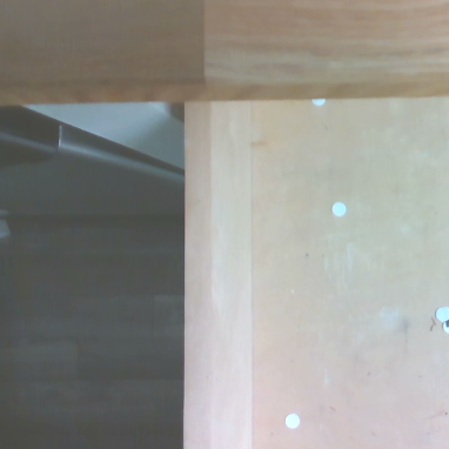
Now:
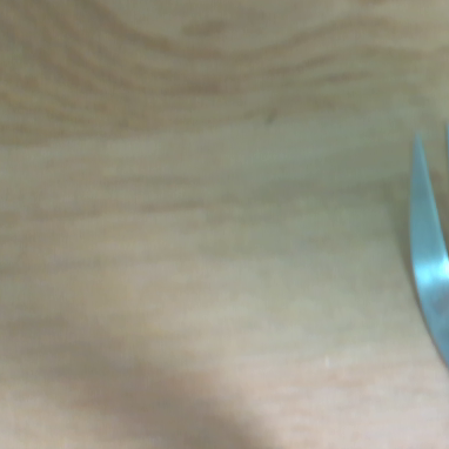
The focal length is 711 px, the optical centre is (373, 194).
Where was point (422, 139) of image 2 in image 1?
out of view
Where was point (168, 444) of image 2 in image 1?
out of view
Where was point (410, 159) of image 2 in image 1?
out of view
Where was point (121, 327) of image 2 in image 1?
out of view
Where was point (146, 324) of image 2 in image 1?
out of view
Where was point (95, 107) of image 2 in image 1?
out of view
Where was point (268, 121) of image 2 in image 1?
out of view
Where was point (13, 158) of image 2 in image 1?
out of view
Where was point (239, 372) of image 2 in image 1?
out of view
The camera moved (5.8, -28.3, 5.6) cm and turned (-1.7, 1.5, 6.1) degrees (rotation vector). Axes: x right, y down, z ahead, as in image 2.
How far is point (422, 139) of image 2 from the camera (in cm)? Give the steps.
Same point in image 1: out of view, so can't triangulate
Estimated depth ≈ 15.0 cm
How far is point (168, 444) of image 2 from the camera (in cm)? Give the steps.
Same point in image 1: out of view, so can't triangulate
Estimated depth ≈ 15.2 cm
